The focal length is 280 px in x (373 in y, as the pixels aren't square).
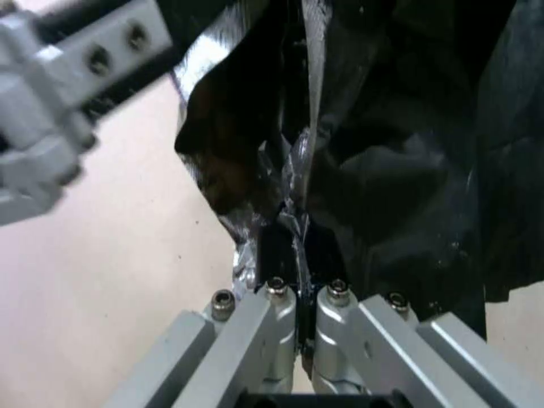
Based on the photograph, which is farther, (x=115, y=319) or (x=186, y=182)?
(x=115, y=319)

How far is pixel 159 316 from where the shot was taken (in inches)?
20.81

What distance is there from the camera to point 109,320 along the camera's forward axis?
1.898 ft

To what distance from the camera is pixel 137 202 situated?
16.48 inches

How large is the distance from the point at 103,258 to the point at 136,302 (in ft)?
0.29

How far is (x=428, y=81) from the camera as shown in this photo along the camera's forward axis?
0.633 feet

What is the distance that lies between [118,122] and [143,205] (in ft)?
0.33

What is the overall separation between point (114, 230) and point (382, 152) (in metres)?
0.43

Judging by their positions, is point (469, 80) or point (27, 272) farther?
point (27, 272)

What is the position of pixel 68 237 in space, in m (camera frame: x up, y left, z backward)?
(-0.044, 0.366, -0.496)

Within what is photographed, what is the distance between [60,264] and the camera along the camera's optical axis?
0.54 metres

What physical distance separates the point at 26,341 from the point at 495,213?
99.3 centimetres

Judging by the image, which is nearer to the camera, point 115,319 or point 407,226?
point 407,226

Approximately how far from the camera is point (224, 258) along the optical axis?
42.4cm

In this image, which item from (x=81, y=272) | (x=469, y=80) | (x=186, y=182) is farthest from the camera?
(x=81, y=272)

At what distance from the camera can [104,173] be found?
41.1cm

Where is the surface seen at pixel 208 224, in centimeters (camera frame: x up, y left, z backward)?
(-2.1, 9.2, -40.4)

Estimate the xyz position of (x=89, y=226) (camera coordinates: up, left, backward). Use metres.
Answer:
(-0.028, 0.312, -0.470)

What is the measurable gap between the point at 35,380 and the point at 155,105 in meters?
0.86

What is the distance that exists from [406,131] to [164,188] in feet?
1.05

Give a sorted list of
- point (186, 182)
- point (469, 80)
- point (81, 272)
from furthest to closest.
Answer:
point (81, 272)
point (186, 182)
point (469, 80)

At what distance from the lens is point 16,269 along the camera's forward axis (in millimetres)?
586

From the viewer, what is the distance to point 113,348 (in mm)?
624
